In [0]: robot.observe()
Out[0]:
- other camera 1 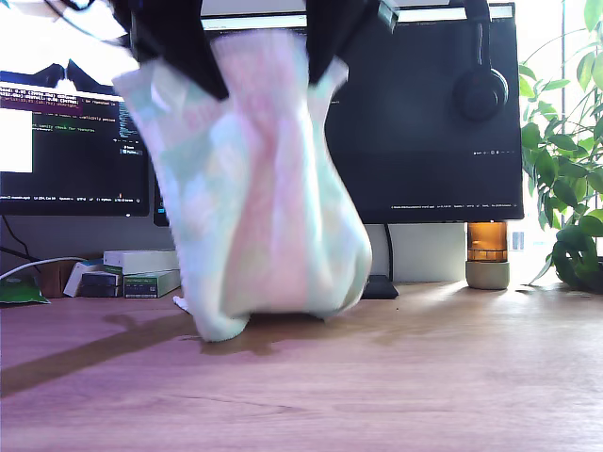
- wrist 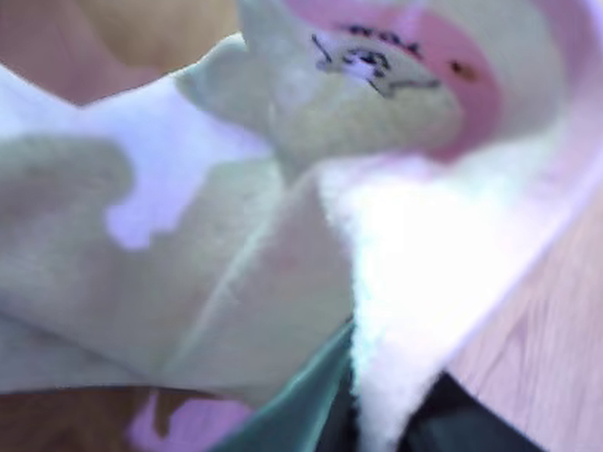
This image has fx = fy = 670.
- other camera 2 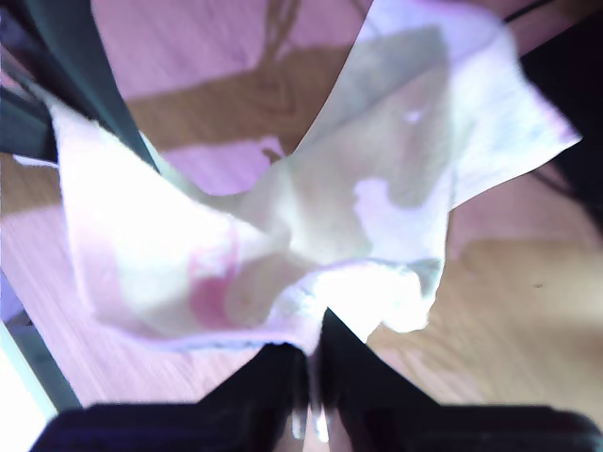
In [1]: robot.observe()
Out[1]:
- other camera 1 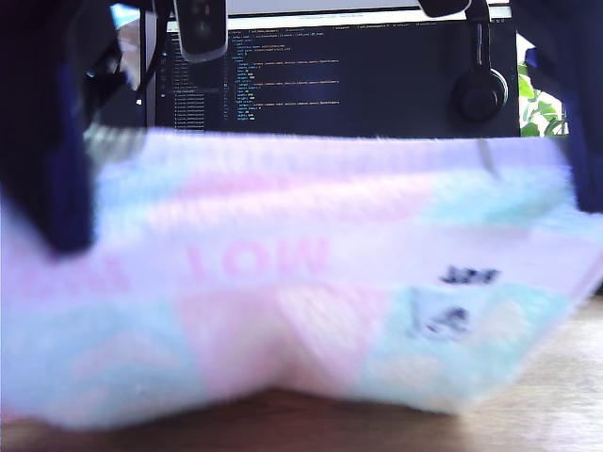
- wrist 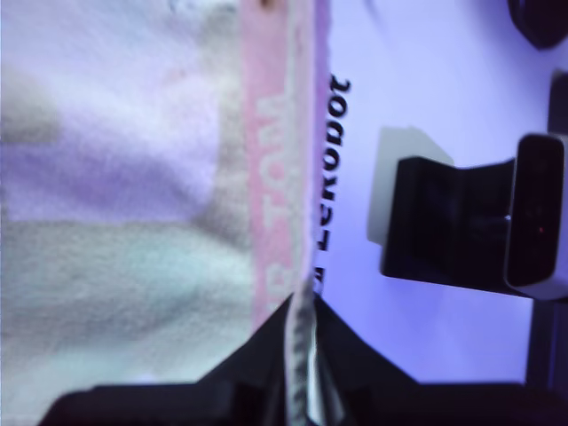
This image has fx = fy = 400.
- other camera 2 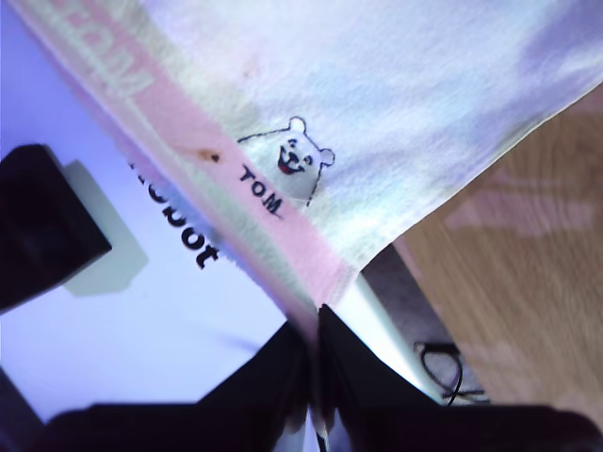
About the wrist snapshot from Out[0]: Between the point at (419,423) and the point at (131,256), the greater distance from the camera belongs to the point at (131,256).
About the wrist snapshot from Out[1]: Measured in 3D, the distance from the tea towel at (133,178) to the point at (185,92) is 5 centimetres.
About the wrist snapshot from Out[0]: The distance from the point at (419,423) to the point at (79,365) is 27 centimetres.
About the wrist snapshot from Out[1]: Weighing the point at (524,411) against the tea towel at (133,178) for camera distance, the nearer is the point at (524,411).
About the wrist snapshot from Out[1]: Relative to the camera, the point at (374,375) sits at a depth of 8 centimetres.
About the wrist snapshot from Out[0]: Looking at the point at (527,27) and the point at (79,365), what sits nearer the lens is the point at (527,27).
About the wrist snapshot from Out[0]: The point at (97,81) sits 37 centimetres from the camera.
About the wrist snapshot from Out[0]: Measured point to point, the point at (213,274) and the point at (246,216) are 3 centimetres apart.
